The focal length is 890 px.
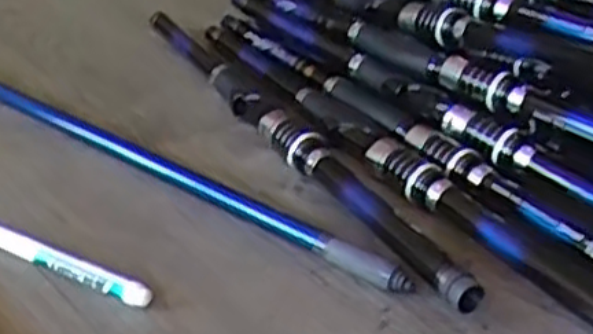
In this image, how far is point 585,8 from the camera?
63.1 cm

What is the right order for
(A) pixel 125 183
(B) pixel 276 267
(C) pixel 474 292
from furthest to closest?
(A) pixel 125 183, (B) pixel 276 267, (C) pixel 474 292

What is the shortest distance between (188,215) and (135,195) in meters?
0.041

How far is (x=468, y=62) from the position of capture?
61.6 cm

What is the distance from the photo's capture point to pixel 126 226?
1.752 ft

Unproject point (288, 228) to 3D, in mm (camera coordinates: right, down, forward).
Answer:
(-4, 36, 526)

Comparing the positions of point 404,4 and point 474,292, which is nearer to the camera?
point 474,292

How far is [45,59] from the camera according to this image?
0.788 meters

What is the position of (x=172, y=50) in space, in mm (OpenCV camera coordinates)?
(-110, -103, 790)

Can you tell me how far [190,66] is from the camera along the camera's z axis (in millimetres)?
758

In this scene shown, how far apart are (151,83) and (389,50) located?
19.5 cm

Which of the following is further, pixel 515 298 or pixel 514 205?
pixel 514 205

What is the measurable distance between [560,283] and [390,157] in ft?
0.517

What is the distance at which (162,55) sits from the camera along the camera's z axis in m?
0.778

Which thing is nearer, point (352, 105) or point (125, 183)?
point (125, 183)

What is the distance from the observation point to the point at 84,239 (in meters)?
0.518

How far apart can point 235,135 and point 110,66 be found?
0.165 m

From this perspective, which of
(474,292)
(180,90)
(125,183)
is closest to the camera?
(474,292)

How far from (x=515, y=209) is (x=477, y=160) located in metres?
0.055

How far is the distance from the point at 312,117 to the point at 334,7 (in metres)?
0.183

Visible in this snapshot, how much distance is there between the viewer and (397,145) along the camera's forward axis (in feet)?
1.991

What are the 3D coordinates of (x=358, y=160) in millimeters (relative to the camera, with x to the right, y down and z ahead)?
(43, -5, 612)

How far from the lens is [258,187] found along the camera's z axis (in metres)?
0.594
